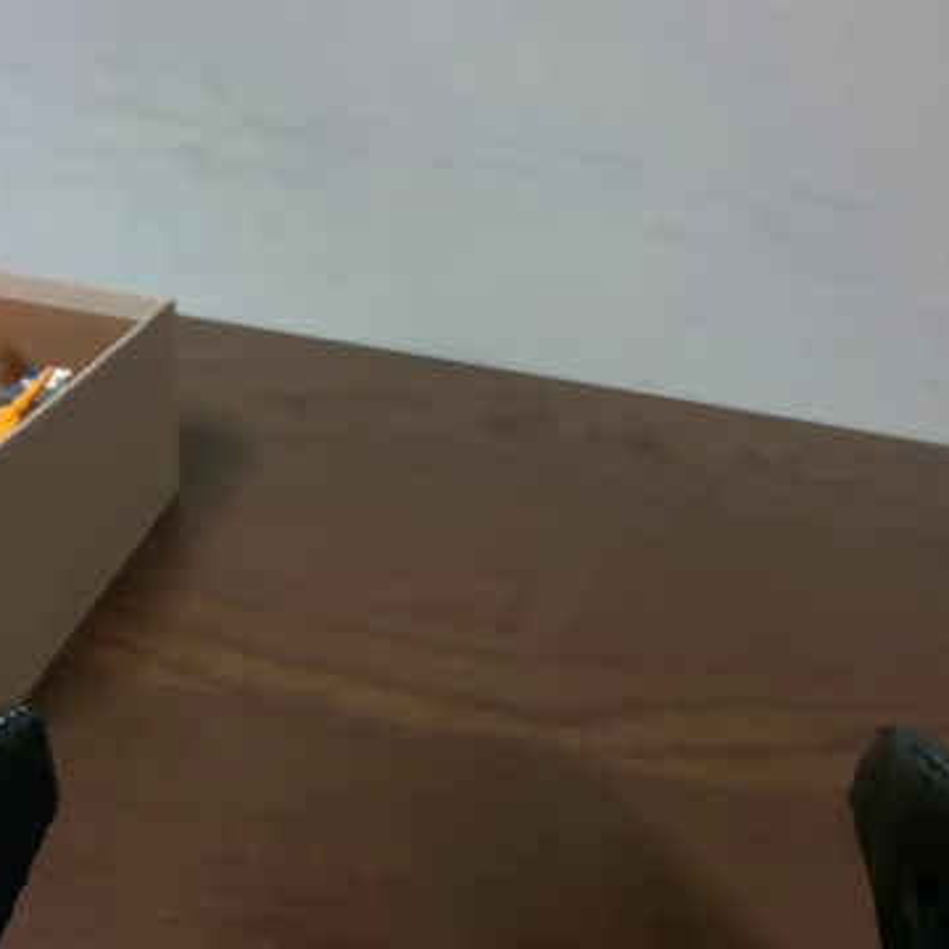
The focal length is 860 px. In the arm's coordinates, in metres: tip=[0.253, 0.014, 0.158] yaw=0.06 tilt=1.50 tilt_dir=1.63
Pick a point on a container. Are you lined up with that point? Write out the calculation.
Container: at (9, 565)
Going straight down, the gripper lands: below the picture
Error right in the picture ≈ -0.141 m
Error up in the picture ≈ 0.167 m
Picture right, in the arm's axes = (cos(yaw), sin(yaw)) = (cos(0.06), sin(0.06)) = (0.998, 0.060)
Picture up, in the arm's axes = (-sin(yaw), cos(yaw)) = (-0.060, 0.998)
Move = error right × picture right + error up × picture up = -0.141 × (0.998, 0.060) + 0.167 × (-0.060, 0.998) = (-0.151, 0.158) m
Goal = tip + move = (0.253, 0.014) + (-0.151, 0.158) = (0.102, 0.172) m
Length of the move = √((-0.151)² + 0.158²) = 0.219 m
Lined up (within 0.02 m)? 0.219 ≥ 0.02, so no
